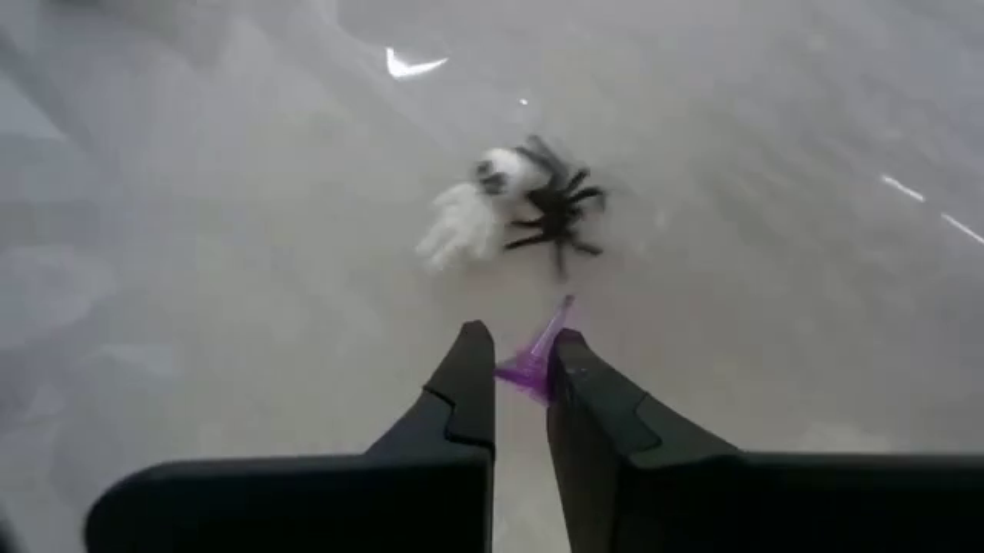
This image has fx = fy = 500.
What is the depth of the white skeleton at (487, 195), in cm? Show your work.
Physical span: about 3.5 cm
Edges: (437, 269), (517, 153)
Apparent span = sqrt((517 - 437)^2 + (269 - 153)^2) = 141 px
Distance from the camera = focal length * physical span / apparent span = 500 * 3.5 / 141 = 12.4 cm
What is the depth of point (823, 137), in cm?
9.4
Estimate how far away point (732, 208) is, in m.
0.103
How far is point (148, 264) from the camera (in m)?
0.201
